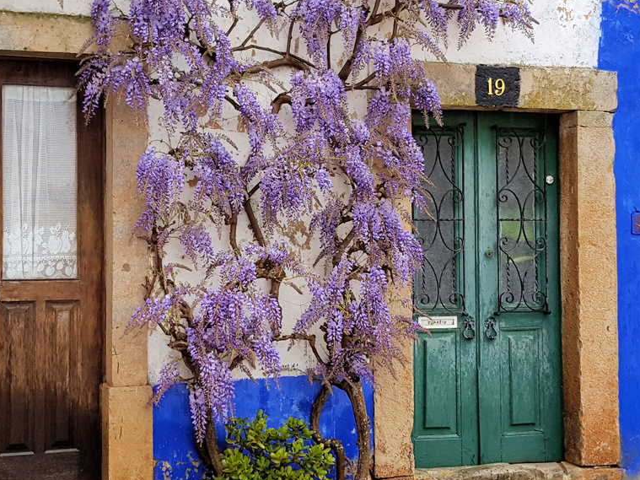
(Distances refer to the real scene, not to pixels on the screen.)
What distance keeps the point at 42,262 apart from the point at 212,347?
2.90 feet

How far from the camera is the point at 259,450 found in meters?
4.90

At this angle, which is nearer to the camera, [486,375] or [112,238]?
[112,238]

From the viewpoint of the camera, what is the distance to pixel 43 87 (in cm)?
488

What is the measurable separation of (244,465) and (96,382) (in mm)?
797

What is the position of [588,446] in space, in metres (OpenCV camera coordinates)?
(1.38, 1.06, 5.70)

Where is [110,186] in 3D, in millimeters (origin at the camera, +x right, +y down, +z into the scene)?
(-951, -241, 4843)

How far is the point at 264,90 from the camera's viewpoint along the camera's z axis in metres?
5.09

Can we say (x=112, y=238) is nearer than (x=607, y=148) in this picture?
Yes

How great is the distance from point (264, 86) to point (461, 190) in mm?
1244

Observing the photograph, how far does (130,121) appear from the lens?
4.84 meters

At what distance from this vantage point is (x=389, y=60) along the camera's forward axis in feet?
16.4

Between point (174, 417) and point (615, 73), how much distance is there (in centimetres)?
287

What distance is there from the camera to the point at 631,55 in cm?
573

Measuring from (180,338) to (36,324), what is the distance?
0.66m

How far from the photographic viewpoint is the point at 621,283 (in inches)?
227

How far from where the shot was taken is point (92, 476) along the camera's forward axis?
5.01 m

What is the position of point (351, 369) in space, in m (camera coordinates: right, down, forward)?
(0.14, 0.59, 5.00)

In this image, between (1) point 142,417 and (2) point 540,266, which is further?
(2) point 540,266

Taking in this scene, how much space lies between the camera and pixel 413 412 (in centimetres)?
547

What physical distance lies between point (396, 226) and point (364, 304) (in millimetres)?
387
